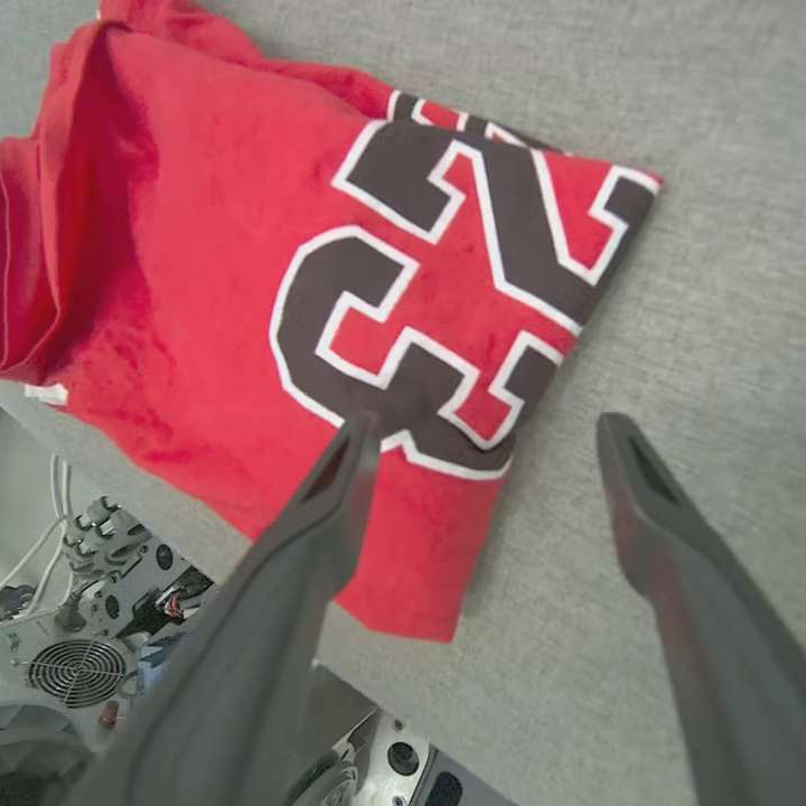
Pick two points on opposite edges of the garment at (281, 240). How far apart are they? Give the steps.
Physical span ≈ 14.3 cm
Endpoints: (170, 480), (359, 72)
Span in pixels = √((359 - 170)² + (480 - 72)²) = 450 px
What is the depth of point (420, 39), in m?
0.165
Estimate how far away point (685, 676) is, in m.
0.069
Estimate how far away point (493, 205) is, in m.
0.134
